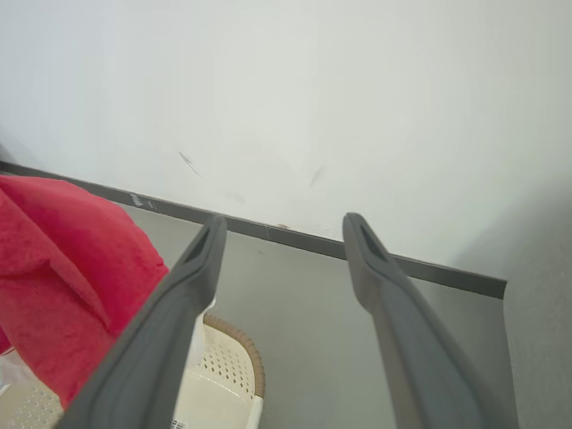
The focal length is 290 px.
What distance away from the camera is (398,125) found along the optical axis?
0.351 meters

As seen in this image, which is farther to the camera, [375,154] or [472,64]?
[375,154]

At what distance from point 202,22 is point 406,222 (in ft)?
1.249

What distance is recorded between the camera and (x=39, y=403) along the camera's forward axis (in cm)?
32.4

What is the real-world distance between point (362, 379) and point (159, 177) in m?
0.505

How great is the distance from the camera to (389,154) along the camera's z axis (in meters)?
0.379

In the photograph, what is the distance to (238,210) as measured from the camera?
56.4 centimetres

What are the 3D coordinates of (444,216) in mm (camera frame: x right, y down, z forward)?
(213, 2, 408)

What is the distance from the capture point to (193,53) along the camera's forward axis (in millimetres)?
384

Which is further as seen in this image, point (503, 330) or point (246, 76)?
point (503, 330)

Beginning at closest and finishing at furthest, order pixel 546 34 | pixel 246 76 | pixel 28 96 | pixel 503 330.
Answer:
pixel 546 34, pixel 246 76, pixel 503 330, pixel 28 96

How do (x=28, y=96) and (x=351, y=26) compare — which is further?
(x=28, y=96)

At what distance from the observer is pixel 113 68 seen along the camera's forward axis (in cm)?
44.9

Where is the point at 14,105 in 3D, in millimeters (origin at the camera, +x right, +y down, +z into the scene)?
(-615, -249, 617)

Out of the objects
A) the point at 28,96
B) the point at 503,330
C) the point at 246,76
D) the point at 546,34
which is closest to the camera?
the point at 546,34

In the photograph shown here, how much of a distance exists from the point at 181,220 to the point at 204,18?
1.396 feet

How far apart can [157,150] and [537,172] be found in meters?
0.558

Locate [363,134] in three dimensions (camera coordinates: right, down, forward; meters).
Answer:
(0.097, -0.100, 0.374)

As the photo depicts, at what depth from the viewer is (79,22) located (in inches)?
16.25

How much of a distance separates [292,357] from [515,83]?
1.427 ft

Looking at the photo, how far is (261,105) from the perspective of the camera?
1.307 feet

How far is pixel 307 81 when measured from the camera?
355 millimetres

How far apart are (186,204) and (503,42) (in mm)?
549
